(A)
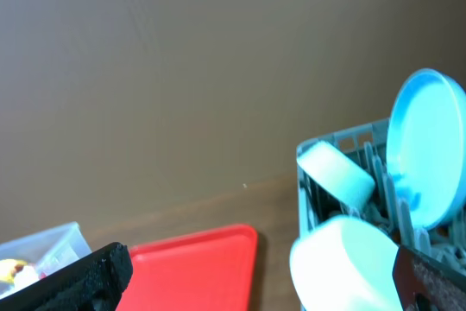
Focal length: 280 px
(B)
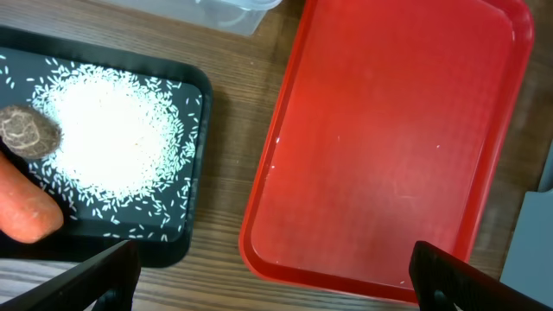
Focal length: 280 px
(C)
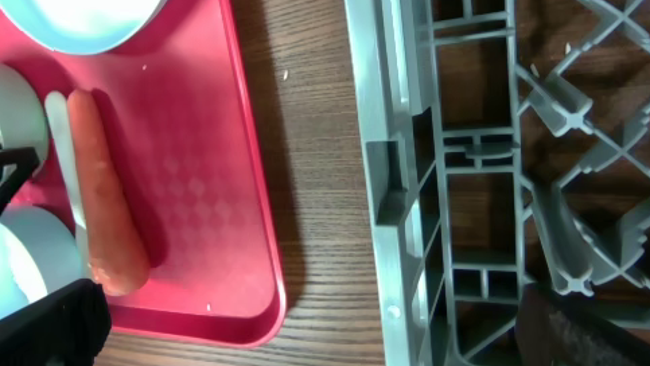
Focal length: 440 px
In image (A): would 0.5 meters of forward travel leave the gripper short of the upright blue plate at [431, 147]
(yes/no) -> no
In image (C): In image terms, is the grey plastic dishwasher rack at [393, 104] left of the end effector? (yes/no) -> no
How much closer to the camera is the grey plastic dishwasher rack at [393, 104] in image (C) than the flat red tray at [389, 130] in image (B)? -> 0.196 meters
